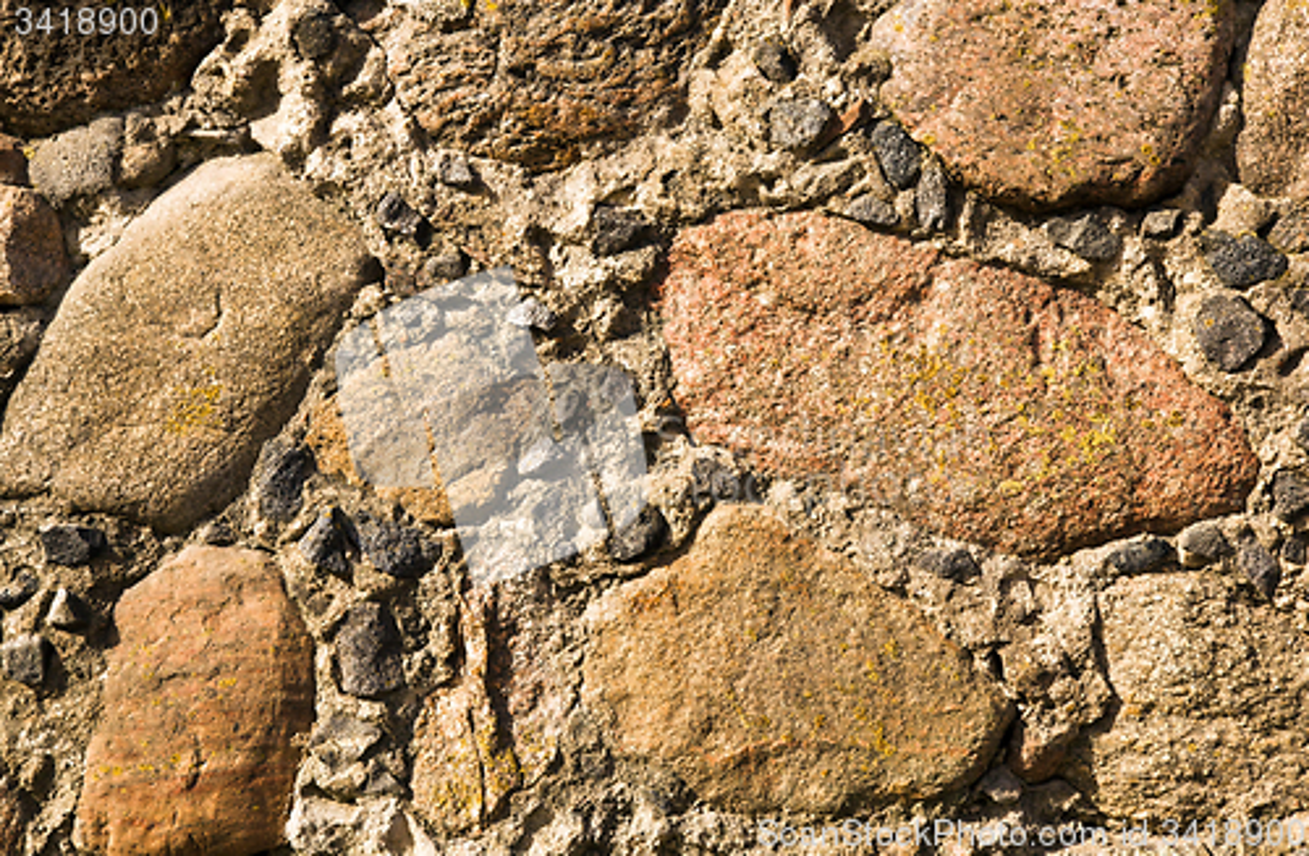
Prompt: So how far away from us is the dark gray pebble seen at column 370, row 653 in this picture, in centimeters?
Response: 79.1 cm

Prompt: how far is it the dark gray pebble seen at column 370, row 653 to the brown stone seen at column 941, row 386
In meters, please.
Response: 0.395 m

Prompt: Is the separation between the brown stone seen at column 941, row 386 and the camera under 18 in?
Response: no

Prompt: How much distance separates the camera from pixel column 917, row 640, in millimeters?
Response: 771 mm

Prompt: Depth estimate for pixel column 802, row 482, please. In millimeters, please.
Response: 786 mm

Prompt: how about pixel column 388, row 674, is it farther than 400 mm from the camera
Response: yes

